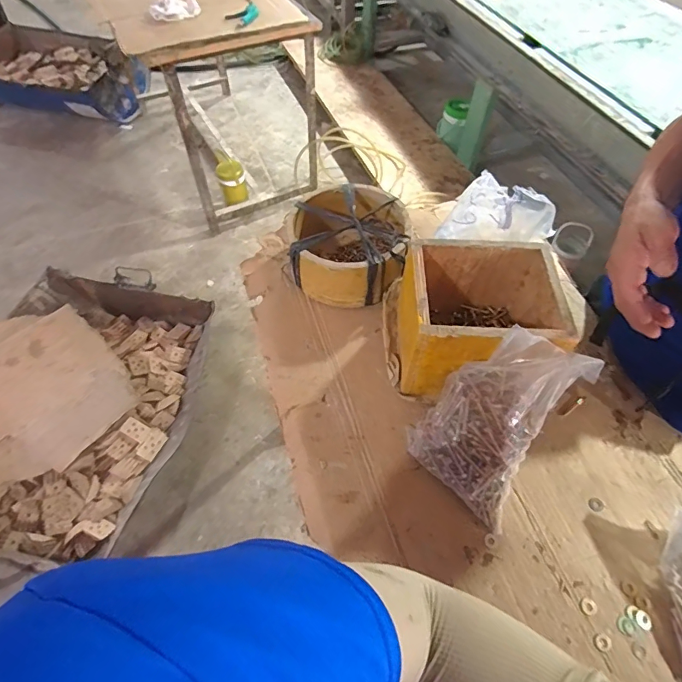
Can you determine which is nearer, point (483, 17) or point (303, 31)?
point (303, 31)

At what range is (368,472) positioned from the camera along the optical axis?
0.630m

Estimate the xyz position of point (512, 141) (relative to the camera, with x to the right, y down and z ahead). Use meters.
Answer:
(0.932, -1.080, 2.338)

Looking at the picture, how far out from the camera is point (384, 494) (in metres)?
0.613

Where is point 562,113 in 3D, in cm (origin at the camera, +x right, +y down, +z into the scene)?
(89.9, -92.4, 175.4)

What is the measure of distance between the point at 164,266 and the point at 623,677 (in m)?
1.960

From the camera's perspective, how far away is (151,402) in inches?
56.44

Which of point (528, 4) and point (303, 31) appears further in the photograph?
point (528, 4)

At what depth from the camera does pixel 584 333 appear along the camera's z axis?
78.1 cm

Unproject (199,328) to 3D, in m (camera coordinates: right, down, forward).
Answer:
(-0.538, -0.047, 1.644)

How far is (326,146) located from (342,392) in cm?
201.3

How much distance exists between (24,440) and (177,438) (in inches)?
17.15

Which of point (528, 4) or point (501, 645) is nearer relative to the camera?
point (501, 645)

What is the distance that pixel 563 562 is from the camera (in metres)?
0.569

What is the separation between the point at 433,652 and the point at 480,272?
0.556m

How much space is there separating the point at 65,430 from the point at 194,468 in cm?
40.3

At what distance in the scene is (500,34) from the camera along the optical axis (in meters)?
1.902

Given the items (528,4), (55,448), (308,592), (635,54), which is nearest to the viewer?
(308,592)

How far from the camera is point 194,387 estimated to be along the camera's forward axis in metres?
1.468

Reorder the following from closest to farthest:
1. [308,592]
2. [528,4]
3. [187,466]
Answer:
[308,592], [187,466], [528,4]

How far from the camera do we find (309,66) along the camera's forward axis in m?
1.749

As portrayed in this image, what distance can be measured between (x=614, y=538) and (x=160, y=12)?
1.928 m

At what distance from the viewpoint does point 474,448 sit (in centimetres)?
56.7
